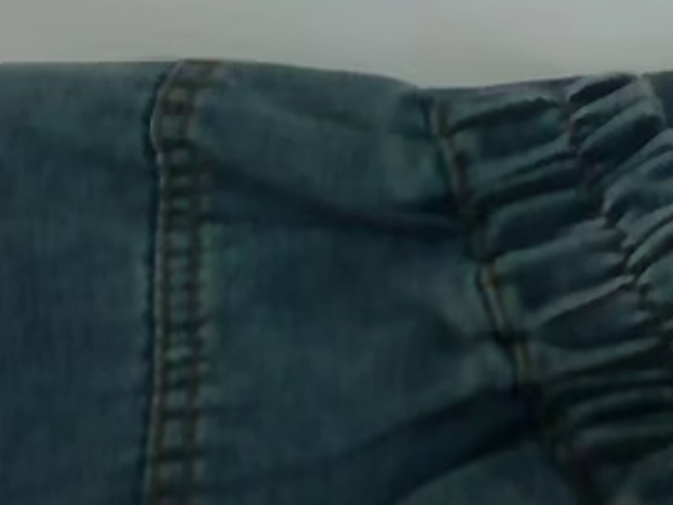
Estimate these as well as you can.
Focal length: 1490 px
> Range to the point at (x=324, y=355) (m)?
0.269 metres.
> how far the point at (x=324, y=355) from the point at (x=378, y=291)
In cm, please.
1.6 centimetres.
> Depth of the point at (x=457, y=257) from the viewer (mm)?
278 millimetres.
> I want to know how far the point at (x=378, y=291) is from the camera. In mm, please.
276 millimetres.
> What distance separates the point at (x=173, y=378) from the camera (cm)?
27.0 centimetres.
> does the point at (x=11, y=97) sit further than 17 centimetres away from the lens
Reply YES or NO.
YES.
